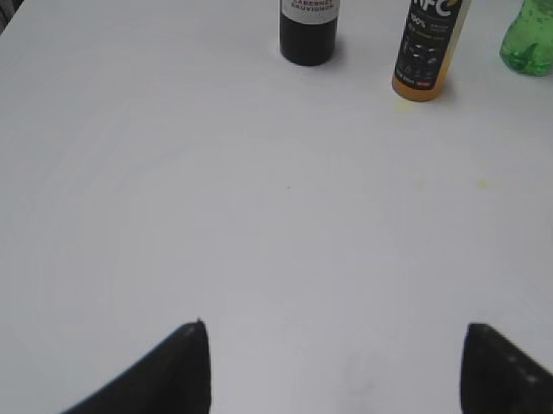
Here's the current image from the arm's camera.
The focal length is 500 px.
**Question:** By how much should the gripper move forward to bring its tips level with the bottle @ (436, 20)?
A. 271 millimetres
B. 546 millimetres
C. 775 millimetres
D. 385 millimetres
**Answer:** D

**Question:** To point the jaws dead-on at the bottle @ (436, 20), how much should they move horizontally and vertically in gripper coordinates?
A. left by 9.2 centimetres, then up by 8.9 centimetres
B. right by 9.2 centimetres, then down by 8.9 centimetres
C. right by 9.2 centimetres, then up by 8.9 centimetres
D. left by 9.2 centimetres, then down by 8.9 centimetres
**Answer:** C

